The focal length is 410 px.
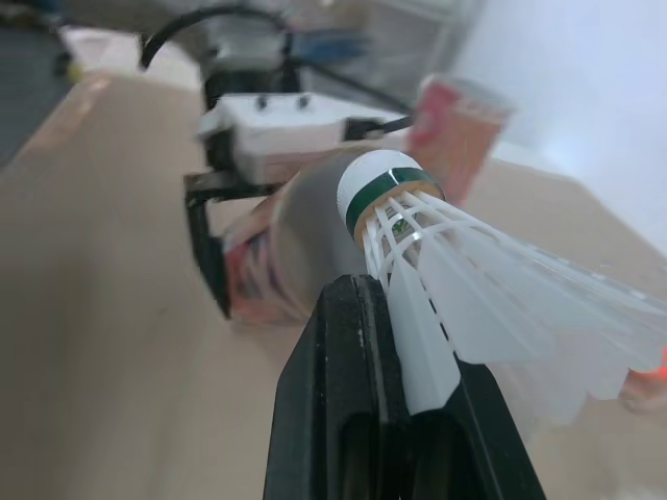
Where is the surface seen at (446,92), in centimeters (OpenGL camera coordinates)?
(8.3, 11.9, -30.5)

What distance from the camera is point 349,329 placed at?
0.067 metres

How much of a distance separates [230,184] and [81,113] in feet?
1.081

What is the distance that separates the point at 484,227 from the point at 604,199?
28.47 inches

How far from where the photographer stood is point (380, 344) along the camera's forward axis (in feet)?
0.211

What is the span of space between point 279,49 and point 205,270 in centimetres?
13.3

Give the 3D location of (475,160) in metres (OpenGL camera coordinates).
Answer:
(0.126, 0.082, -0.367)

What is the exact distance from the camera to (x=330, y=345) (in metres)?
0.064

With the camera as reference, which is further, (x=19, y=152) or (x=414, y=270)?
(x=19, y=152)

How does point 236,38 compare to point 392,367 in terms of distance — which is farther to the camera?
point 236,38

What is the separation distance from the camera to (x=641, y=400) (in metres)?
0.319

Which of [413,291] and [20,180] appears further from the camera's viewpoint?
[20,180]

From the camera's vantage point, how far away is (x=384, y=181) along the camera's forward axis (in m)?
0.101

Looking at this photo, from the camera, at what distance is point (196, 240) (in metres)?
0.231

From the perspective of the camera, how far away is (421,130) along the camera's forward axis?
0.324 metres

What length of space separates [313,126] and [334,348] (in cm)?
12.8

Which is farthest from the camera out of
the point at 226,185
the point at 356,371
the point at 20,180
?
the point at 20,180

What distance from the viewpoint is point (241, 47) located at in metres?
0.220

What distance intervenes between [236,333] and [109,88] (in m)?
0.411

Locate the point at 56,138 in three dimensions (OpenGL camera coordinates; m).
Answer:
(-0.265, 0.108, -0.386)

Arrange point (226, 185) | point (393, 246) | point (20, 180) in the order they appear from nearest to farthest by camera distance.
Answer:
point (393, 246) → point (226, 185) → point (20, 180)

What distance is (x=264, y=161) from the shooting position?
0.172 meters

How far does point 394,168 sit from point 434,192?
0.039ft
